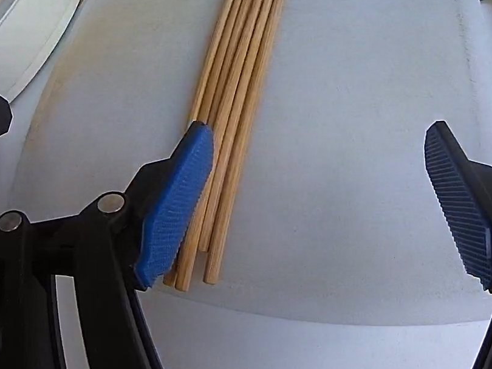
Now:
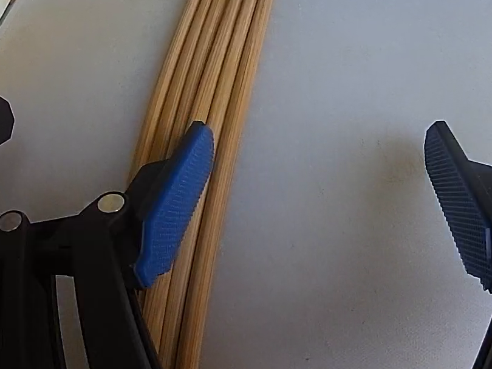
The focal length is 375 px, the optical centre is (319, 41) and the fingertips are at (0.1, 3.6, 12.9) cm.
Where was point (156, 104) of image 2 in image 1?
[198, 96]
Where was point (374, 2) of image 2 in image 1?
out of view
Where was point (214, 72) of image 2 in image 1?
[237, 70]
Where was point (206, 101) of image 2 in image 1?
[230, 95]
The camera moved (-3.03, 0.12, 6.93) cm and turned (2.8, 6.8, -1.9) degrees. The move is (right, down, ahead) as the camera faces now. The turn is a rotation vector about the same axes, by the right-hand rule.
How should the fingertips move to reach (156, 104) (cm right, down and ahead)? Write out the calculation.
In image 1: (198, 96)
Lens distortion: too large to triangulate
Depth by eye ≈ 14.2 cm
Right of the camera ≈ -6.7 cm
Down from the camera ≈ 2.6 cm
From the fingertips = (right, down, depth) − fingertips = (-6.7, 2.6, 14.2) − (0.1, 3.6, 12.9) = (-6.8, -1.0, 1.3) cm
Between the fingers? no
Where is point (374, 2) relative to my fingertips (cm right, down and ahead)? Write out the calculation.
In image 1: out of view, so can't triangulate
Depth by eye ≈ 17.3 cm
Right of the camera = (x − centre x) × depth ÷ focal length = (374 − 319) × 17.3 ÷ 375 = 2.5 cm
Down from the camera = (y − centre y) × depth ÷ focal length = (2 − 41) × 17.3 ÷ 375 = -1.8 cm
From the fingertips = (right, down, depth) − fingertips = (2.5, -1.8, 17.3) − (0.1, 3.6, 12.9) = (2.4, -5.4, 4.4) cm
Between the fingers? no
